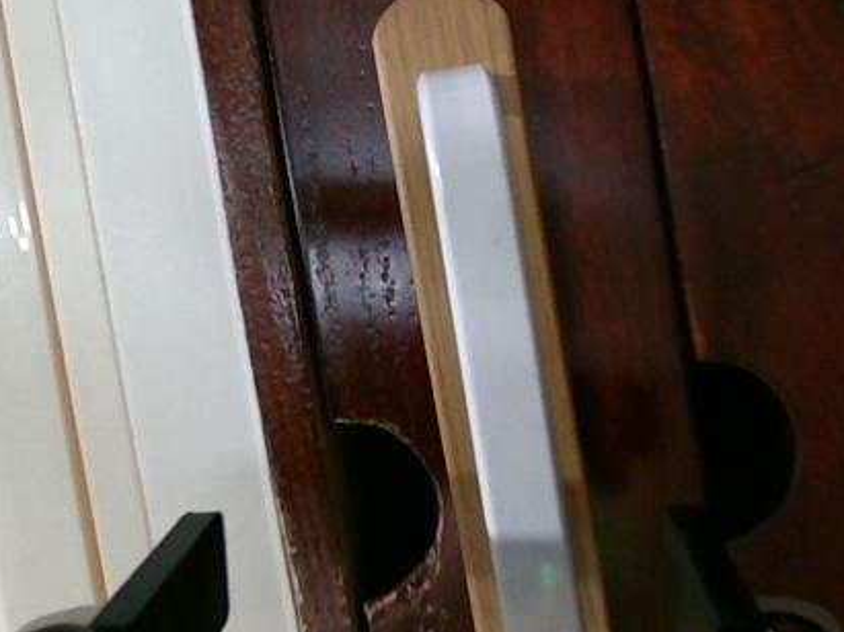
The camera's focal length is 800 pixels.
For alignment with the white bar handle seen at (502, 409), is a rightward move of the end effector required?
yes
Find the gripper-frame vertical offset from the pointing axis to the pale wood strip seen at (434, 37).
3.6 in up
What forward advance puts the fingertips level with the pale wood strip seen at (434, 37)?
roughly 0.8 in
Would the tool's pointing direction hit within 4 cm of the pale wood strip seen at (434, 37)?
no
